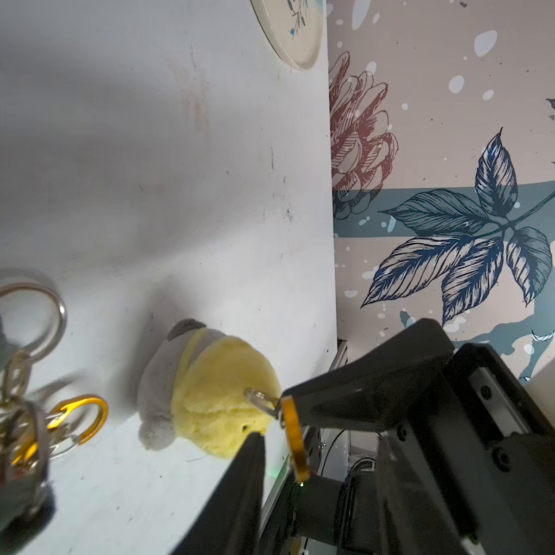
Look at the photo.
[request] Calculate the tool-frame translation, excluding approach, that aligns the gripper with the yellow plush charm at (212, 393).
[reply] Shift 5.1 cm left and 2.2 cm down.
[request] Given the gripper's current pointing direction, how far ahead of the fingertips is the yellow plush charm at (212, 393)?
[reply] 4.1 cm in the pointing direction.
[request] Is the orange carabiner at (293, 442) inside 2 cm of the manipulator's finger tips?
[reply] yes
